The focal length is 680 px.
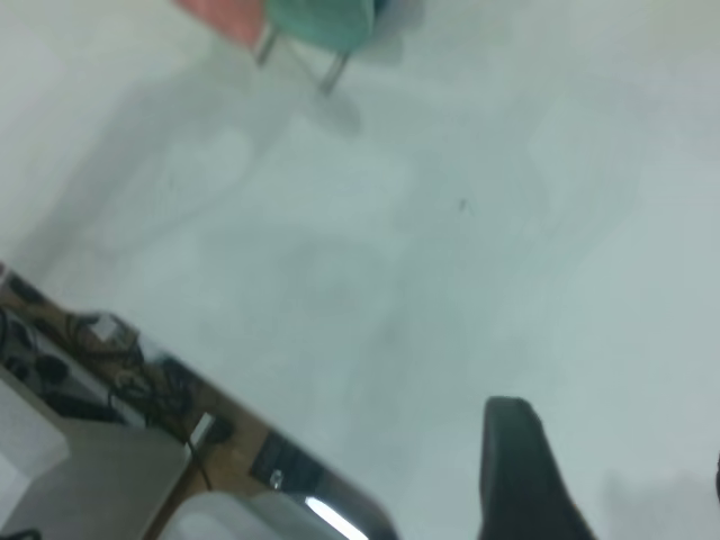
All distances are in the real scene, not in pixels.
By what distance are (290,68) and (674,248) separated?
38.5 cm

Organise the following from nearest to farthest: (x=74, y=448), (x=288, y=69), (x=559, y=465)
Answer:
1. (x=559, y=465)
2. (x=288, y=69)
3. (x=74, y=448)

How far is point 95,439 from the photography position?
3.524ft

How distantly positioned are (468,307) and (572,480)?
0.145 m

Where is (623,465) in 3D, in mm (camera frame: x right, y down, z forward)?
(183, 129, 470)

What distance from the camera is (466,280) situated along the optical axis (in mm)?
546

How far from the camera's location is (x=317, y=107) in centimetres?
64.5

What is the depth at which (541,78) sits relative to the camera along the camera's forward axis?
22.60 inches

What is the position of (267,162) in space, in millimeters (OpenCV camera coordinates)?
(-82, -107, 647)

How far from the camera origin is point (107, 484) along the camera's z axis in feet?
3.644

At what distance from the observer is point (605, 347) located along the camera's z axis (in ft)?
1.625

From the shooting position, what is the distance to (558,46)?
577 millimetres

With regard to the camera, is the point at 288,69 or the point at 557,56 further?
the point at 288,69

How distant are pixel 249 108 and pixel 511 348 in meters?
0.348

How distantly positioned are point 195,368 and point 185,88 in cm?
29.6

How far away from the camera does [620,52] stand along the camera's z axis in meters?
0.556

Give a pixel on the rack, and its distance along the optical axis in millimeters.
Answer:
(336,70), 650 millimeters

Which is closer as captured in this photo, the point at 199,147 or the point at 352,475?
the point at 352,475
